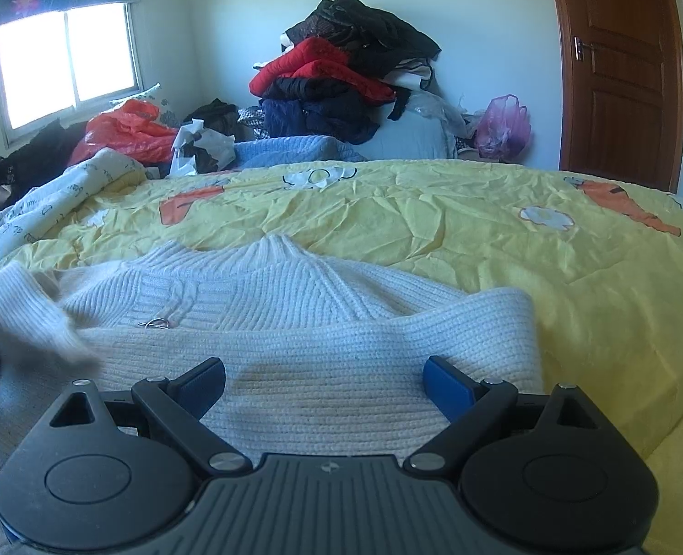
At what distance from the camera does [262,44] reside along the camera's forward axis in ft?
6.542

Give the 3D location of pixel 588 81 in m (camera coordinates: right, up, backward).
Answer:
(1.413, 1.115, -1.313)

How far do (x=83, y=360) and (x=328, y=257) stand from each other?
19.0cm

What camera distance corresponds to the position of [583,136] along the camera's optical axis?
1495 millimetres

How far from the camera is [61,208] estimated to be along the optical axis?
44.4 centimetres

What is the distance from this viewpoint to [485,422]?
6.9 cm

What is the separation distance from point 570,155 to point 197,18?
9.601 ft

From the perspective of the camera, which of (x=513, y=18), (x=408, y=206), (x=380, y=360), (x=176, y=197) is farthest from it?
(x=513, y=18)

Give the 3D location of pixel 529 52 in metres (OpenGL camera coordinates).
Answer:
(1.085, 1.281, -1.414)

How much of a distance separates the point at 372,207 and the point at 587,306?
21.7cm

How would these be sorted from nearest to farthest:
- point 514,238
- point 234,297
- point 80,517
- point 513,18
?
point 80,517, point 234,297, point 514,238, point 513,18

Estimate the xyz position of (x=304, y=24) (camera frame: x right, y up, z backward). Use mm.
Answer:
(-177, 1312, -1406)

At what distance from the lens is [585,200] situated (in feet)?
1.063

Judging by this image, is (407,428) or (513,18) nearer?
(407,428)

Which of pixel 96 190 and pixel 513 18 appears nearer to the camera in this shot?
pixel 96 190

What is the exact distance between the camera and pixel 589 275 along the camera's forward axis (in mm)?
205

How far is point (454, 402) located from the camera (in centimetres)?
10.1

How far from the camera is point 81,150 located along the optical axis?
73.4cm

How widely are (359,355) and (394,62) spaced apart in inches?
67.53

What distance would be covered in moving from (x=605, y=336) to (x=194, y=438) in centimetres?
20.9

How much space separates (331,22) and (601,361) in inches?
69.48

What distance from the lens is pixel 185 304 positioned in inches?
8.85
